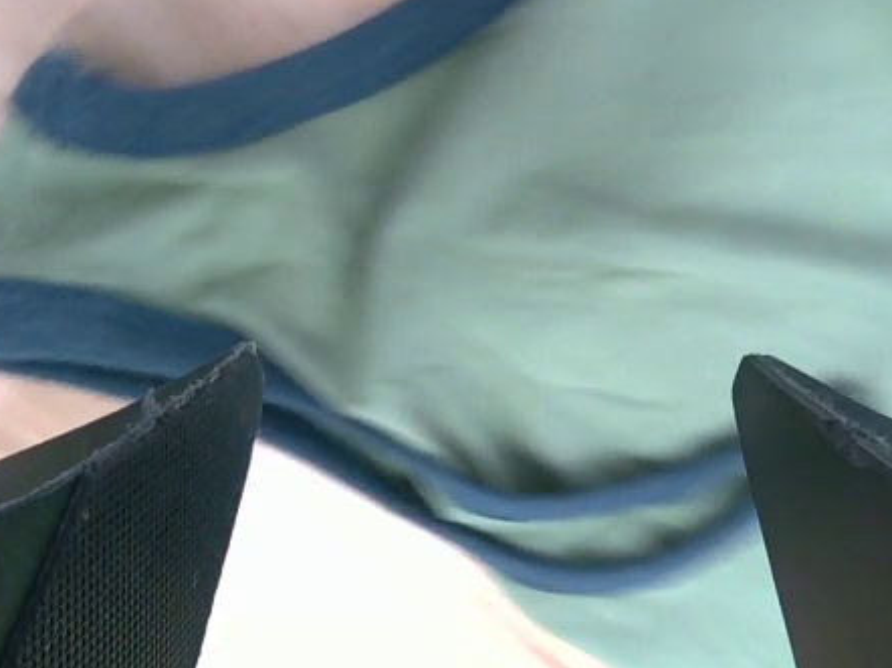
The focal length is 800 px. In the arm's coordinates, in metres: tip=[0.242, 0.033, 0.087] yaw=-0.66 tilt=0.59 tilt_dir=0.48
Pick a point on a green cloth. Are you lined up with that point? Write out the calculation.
Green cloth: pixel (814, 109)
Spot straight below the gripper: (434, 249)
Gap right in the picture ≈ 0.110 m
Gap up in the picture ≈ 0.035 m
Picture right, in the arm's axes = (cos(yaw), sin(yaw)) = (cos(-0.66), sin(-0.66)) = (0.790, -0.613)
Picture up, in the arm's axes = (-sin(yaw), cos(yaw)) = (0.613, 0.790)
Move = gap right * picture right + gap up * picture up = 0.110 * (0.790, -0.613) + 0.035 * (0.613, 0.790) = (0.108, -0.040) m
Goal = tip + move = (0.242, 0.033) + (0.108, -0.040) = (0.350, -0.007) m
Distance to move = sqrt(0.108^2 + (-0.040)^2) = 0.115 m
Lined up (within 0.02 m)? 0.115 >= 0.02, so no
